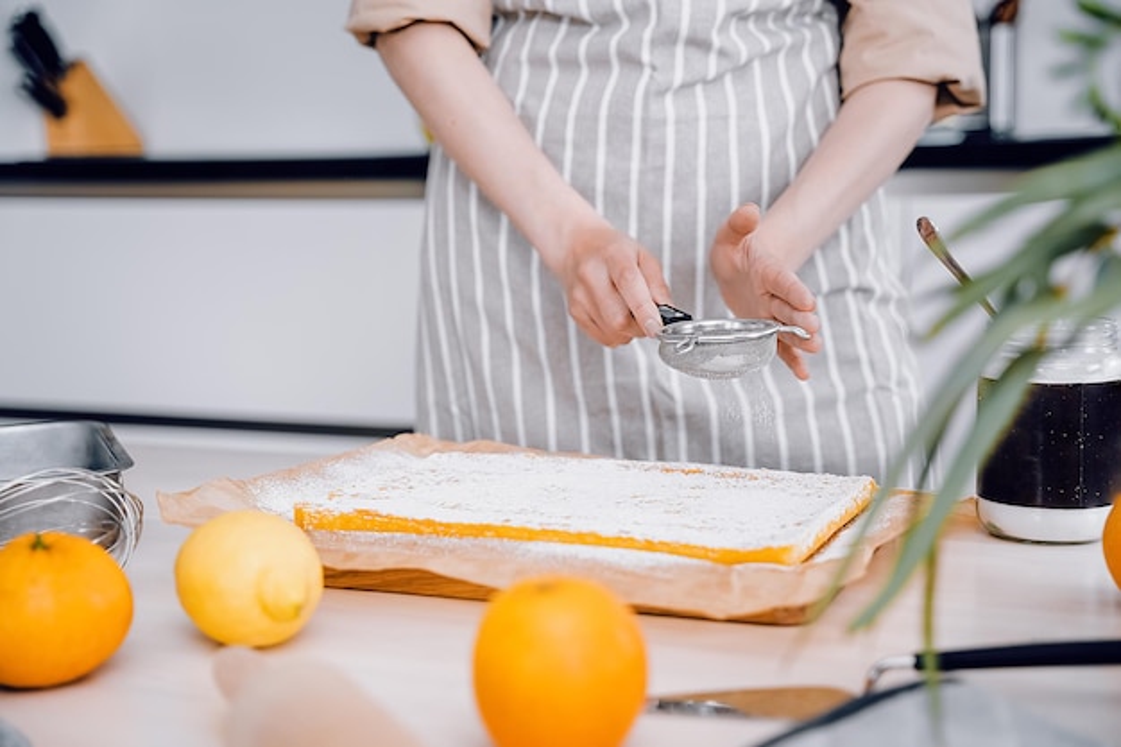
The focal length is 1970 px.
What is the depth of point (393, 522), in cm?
124.1
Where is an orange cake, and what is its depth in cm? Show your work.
Position in the image: (586, 506)
Edge pixels: (258, 489), (860, 511)
Size in pixels = sqrt((860 - 258)^2 + (511 - 489)^2) = 602 px
Actual size: about 39.2 cm
Distance = focal length * actual size / size in pixels = 1970 * 39.2 / 602 = 128.3 cm
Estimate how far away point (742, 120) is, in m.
1.660
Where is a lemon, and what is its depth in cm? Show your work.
Position in the image: (249, 579)
Edge pixels: (176, 566), (321, 590)
Size in pixels = sqrt((321 - 176)^2 + (590 - 566)^2) = 147 px
Actual size: about 8.0 cm
Distance = focal length * actual size / size in pixels = 1970 * 8.0 / 147 = 107.2 cm
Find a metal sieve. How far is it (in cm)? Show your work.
Position in the image: (718, 343)
Edge pixels: (659, 343), (806, 339)
Size in pixels = sqrt((806 - 659)^2 + (343 - 339)^2) = 147 px
Actual size: about 10.1 cm
Distance = focal length * actual size / size in pixels = 1970 * 10.1 / 147 = 135.4 cm
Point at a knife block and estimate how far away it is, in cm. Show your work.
Position in the image: (88, 120)
Edge pixels: (61, 79), (113, 154)
Size in pixels = sqrt((113 - 61)^2 + (154 - 79)^2) = 91 px
Actual size: about 15.4 cm
Distance = focal length * actual size / size in pixels = 1970 * 15.4 / 91 = 333.4 cm
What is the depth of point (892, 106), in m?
1.628
